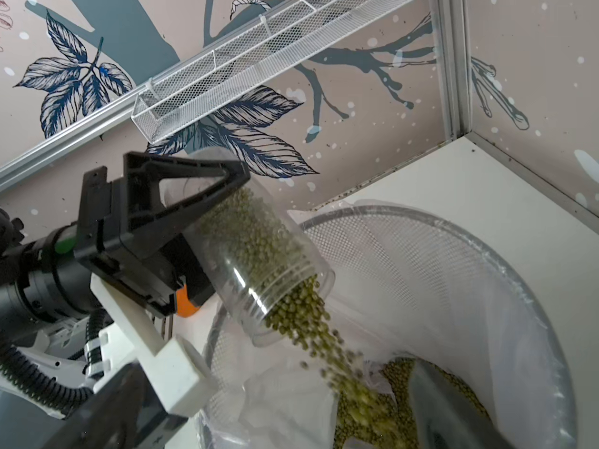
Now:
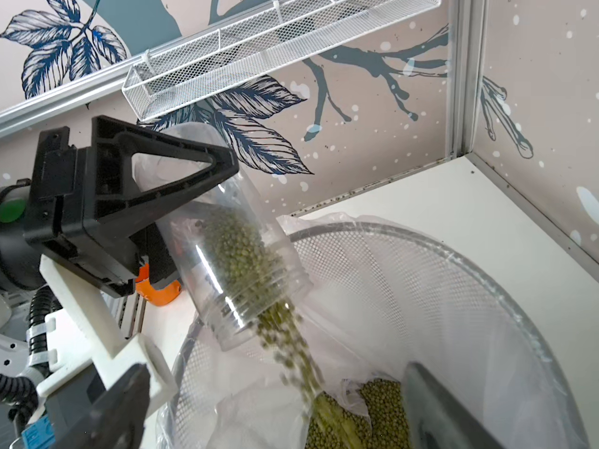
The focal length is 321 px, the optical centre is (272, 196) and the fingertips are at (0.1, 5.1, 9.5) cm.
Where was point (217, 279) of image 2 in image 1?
[239, 273]
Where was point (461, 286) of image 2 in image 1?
[454, 251]
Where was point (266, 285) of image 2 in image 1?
[284, 273]
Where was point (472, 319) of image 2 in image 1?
[468, 281]
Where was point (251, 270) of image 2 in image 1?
[268, 262]
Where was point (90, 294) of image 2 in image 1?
[135, 309]
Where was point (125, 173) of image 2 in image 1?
[154, 196]
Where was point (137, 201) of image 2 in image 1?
[163, 214]
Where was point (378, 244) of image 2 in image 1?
[377, 225]
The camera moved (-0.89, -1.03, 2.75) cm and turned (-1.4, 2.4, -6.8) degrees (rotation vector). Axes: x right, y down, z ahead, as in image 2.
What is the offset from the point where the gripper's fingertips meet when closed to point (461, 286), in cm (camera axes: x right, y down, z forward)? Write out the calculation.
Same point in image 1: (454, 251)
Lens distortion: small
Without the rotation = (454, 251) rotated by (1.4, -2.4, 6.8) degrees = (429, 262)
Disparity in x = 429 - 461 = -32 px
Pixels from centre = 429 - 272 = 157 px
Depth = (focal length · move right - pixels from centre · move ahead) / disparity = (321 · (-0.89) - 157 · 2.75) / (-32) = (-285.69 - 431.75) / (-32) = -717.44 / (-32) = 22.4 cm
Right of the camera ≈ 13.2 cm
Down from the camera ≈ 5.9 cm
Offset = (right, down, depth) - fingertips = (13.2, 5.9, 22.4) - (0.1, 5.1, 9.5) = (13.1, 0.8, 12.9) cm
Would closing now pinch that exact spot? no
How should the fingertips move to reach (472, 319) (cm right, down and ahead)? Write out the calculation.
Same point in image 1: (468, 281)
Lens distortion: small
Without the rotation = (468, 281) rotated by (1.4, -2.4, 6.8) degrees = (438, 292)
Disparity in x = 438 - 472 = -34 px
Pixels from centre = 438 - 272 = 166 px
Depth = (focal length · move right - pixels from centre · move ahead) / disparity = (321 · (-0.89) - 166 · 2.75) / (-34) = (-285.69 - 456.5) / (-34) = -742.19 / (-34) = 21.8 cm
Right of the camera ≈ 13.6 cm
Down from the camera ≈ 7.8 cm
Offset = (right, down, depth) - fingertips = (13.6, 7.8, 21.8) - (0.1, 5.1, 9.5) = (13.5, 2.7, 12.3) cm
Would closing now pinch that exact spot? no
